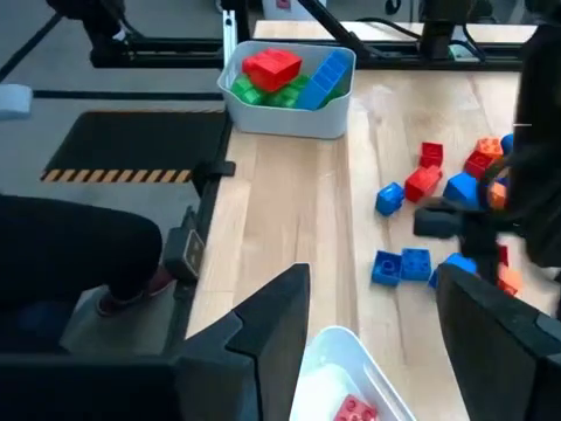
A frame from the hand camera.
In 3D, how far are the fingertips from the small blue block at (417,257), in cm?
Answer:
34.9 centimetres
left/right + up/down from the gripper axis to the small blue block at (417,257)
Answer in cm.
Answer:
Right by 8.3 centimetres, down by 15.1 centimetres
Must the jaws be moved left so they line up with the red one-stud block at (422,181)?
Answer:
Nope
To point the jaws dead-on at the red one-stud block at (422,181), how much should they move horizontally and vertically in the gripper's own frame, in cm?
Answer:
Right by 10.2 centimetres, down by 8.4 centimetres
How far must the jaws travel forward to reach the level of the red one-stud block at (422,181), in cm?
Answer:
39.2 centimetres
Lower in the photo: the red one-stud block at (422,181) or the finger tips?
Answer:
The finger tips
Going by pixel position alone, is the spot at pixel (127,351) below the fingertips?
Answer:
Yep
